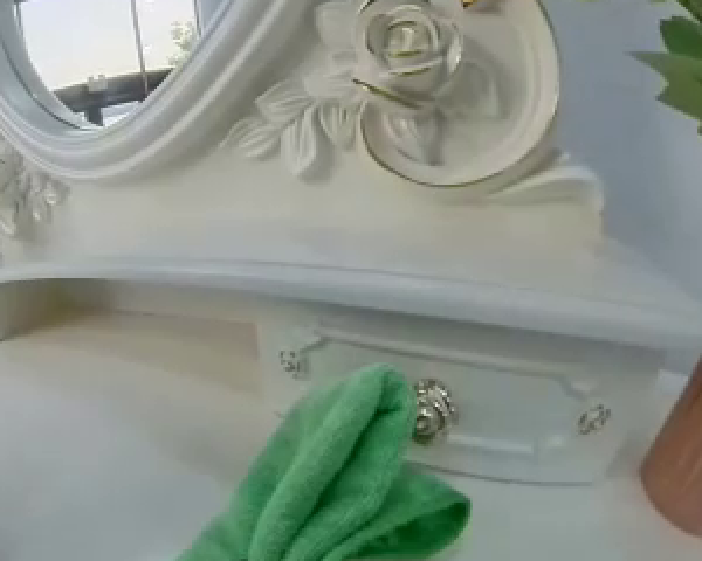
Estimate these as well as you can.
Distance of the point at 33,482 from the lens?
Depth: 11.7 centimeters.
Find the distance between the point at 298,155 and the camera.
Estimated at 24.7 centimeters.
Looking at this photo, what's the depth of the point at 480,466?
13.4 centimeters, roughly.
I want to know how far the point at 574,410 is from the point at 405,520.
That's roughly 7.9 centimeters.
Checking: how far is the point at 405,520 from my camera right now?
8.5 centimeters from the camera.
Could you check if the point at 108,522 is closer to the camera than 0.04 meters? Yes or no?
no
